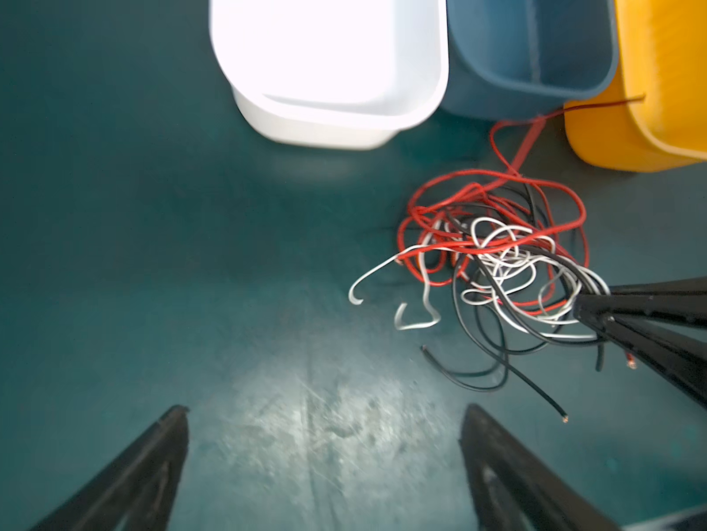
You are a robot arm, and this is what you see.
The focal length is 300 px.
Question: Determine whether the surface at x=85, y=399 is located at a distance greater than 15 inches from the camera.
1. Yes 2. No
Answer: 2. No

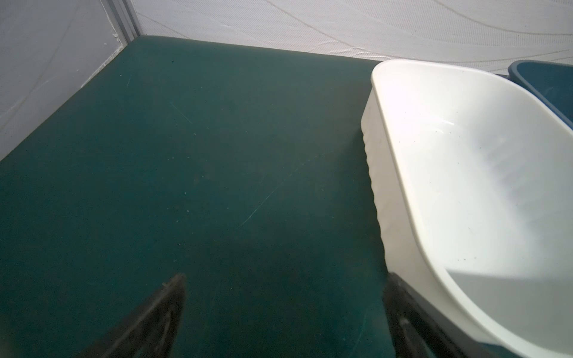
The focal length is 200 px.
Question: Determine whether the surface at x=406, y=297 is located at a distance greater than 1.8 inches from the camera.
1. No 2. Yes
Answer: 2. Yes

